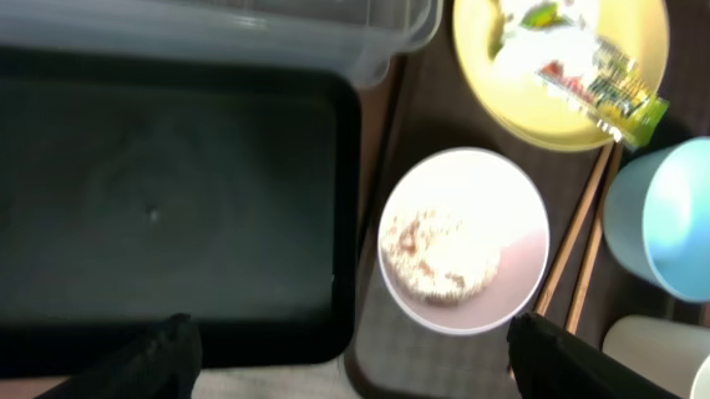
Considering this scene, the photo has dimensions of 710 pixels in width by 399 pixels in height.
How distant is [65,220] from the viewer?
26.4 cm

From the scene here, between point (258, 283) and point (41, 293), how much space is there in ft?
0.455

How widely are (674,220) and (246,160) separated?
36.1 centimetres

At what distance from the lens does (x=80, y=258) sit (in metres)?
0.266

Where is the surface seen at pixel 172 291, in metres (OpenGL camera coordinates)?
(-0.125, -0.063, -0.277)

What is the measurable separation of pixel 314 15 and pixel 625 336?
34.6 cm

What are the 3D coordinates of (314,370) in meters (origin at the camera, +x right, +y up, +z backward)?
(-0.029, -0.124, -0.295)

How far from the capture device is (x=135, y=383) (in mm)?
70

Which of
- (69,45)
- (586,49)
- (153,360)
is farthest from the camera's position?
(586,49)

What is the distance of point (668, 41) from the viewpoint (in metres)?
0.319

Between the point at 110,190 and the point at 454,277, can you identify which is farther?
the point at 454,277

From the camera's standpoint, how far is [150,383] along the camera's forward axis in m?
0.075

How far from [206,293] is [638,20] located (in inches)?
15.79

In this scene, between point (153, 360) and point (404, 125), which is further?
point (404, 125)

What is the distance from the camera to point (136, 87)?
0.887ft

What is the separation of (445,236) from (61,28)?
27.5cm

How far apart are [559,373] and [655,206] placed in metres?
0.350

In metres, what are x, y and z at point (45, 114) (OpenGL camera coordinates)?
(-0.203, 0.056, -0.261)

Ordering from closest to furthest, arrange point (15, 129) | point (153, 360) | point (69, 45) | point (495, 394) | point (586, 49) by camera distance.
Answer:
point (153, 360) < point (69, 45) < point (15, 129) < point (586, 49) < point (495, 394)

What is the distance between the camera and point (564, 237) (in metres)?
0.332

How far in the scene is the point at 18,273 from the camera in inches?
10.20

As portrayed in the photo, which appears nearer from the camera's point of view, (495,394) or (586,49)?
(586,49)

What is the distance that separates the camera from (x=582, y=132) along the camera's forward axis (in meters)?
0.325
